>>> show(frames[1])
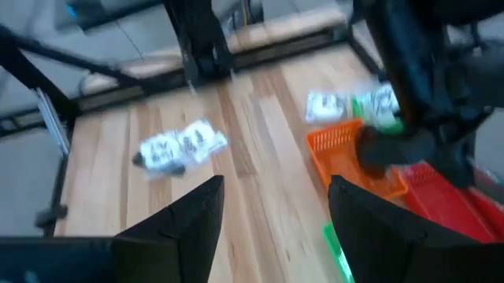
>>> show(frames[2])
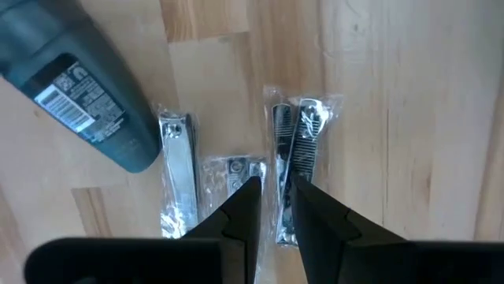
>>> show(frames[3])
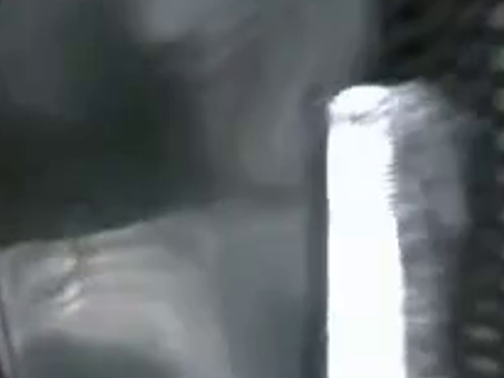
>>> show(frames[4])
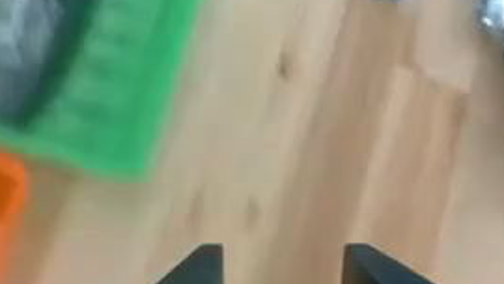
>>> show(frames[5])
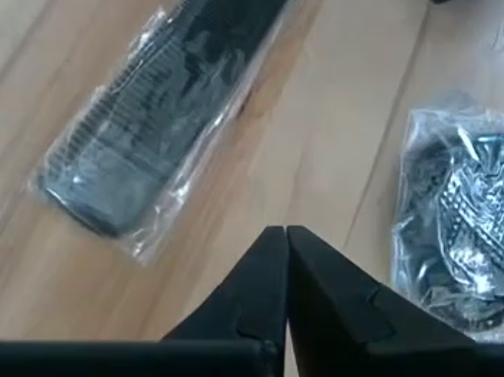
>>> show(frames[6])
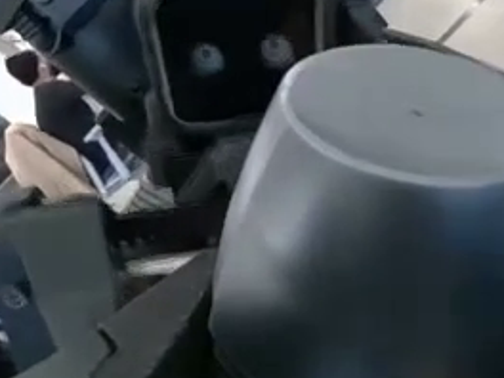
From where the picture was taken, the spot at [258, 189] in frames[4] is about two hundred eighty-nine millimetres away.
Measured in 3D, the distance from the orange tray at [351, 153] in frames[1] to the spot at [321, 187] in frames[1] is ninety-one millimetres.
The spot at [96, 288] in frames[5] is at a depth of one hundred thirty millimetres.
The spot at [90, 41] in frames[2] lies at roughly one hundred sixteen millimetres from the camera.
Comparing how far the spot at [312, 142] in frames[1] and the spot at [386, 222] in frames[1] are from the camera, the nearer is the spot at [386, 222] in frames[1].
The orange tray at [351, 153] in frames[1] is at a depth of four hundred eighty-seven millimetres.
